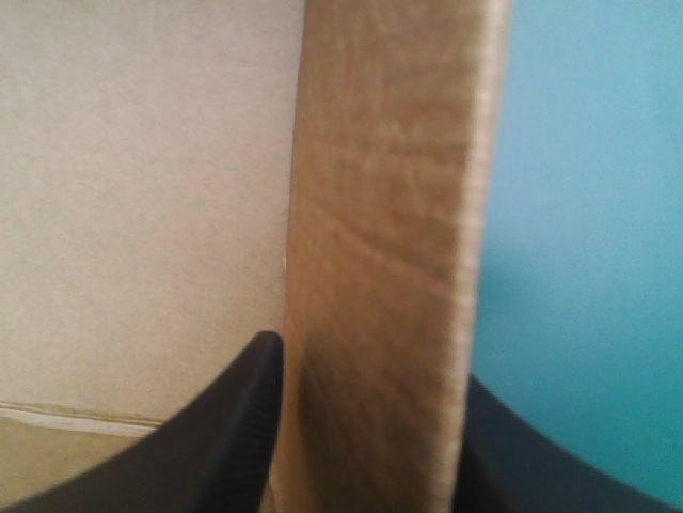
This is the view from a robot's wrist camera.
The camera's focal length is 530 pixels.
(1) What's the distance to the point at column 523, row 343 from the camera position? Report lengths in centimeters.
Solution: 16.5
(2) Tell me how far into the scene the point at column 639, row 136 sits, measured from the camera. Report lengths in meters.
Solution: 0.153
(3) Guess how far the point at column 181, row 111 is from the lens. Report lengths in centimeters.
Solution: 15.5
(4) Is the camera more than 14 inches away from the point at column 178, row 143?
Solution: nope
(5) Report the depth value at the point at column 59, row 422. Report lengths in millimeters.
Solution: 176
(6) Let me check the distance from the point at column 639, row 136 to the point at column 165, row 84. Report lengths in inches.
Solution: 5.5
